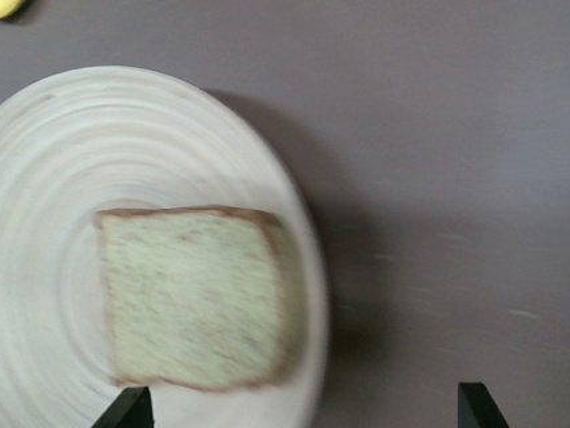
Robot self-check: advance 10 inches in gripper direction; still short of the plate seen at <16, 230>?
No
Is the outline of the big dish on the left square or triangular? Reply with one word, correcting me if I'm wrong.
Round
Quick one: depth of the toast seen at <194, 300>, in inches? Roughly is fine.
13 inches
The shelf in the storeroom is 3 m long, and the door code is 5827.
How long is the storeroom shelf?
The storeroom shelf is 3 m long.
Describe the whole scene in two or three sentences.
A slice of bread with a brown crust lies on a pale, ringed plate on a grey surface. Two dark gripper tips show at the bottom edge, and a bit of something yellow and black peeks in at the top-left corner. The picture is slightly blurred.
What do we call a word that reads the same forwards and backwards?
A word that reads the same in both directions is called a palindrome.
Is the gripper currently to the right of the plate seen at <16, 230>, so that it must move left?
Yes
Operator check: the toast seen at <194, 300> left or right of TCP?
Left
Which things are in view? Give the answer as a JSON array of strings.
["slice of bread", "plate", "grey surface", "black gripper fingers", "yellow and black object at the top-left corner"]
